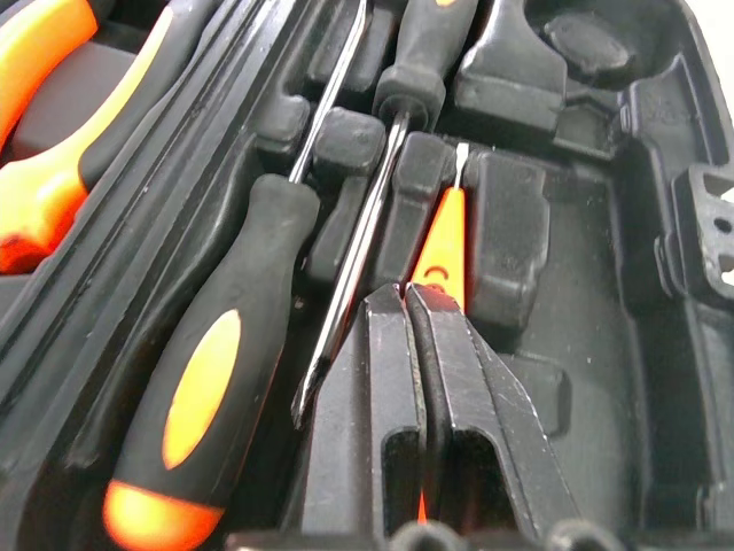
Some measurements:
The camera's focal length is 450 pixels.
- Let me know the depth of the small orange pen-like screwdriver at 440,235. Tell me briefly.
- The depth is 11.5 centimeters.
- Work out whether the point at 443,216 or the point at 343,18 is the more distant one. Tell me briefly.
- The point at 343,18, by depth.
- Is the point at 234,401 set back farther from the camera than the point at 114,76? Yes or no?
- No
